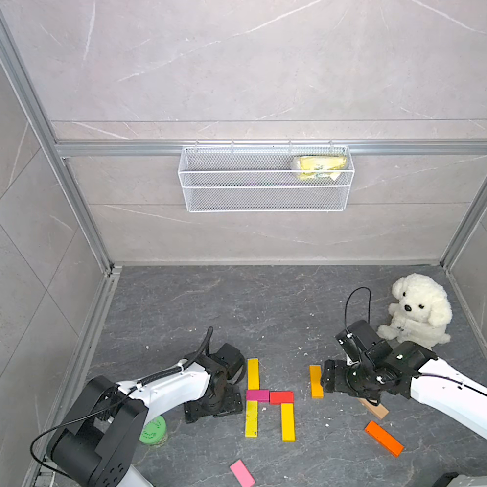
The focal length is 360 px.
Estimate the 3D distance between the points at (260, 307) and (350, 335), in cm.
51.0
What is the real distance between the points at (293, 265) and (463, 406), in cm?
79.7
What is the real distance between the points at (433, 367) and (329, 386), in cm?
24.2
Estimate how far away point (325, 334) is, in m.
1.05
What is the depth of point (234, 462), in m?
0.82
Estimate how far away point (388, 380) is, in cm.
56.7
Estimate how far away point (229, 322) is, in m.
1.08
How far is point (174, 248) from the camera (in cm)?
123.3
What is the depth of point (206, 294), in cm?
115.0
